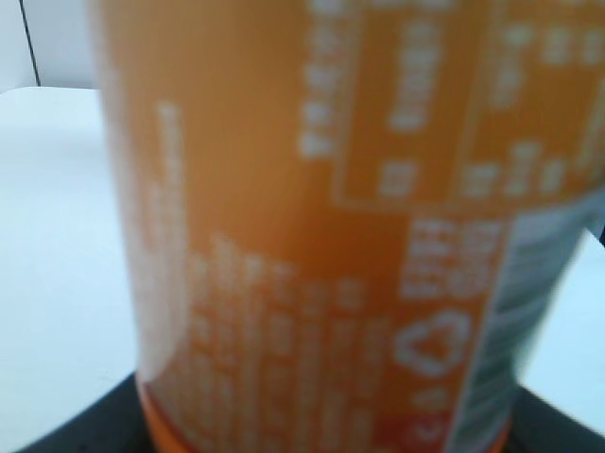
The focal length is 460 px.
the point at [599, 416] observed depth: 18.9 centimeters
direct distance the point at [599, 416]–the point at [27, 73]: 69.8 centimeters
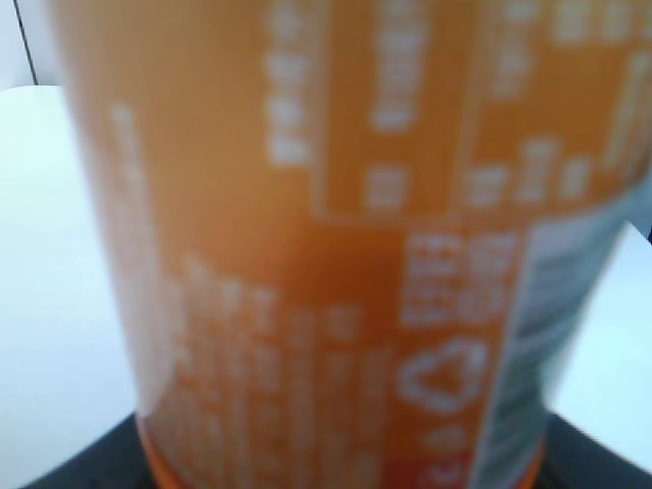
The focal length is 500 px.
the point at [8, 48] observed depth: 59.5 centimeters
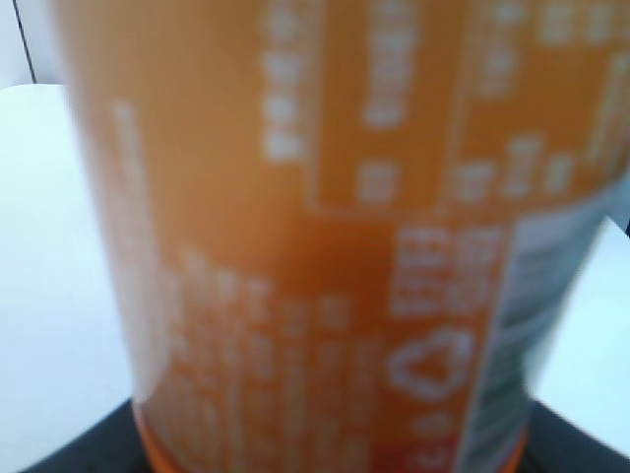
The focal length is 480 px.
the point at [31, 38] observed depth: 58.7 centimeters
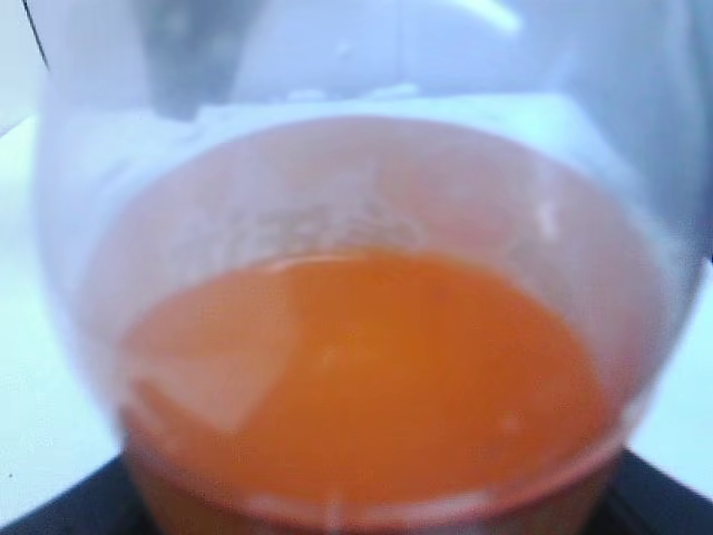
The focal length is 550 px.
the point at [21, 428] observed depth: 26.0 centimeters
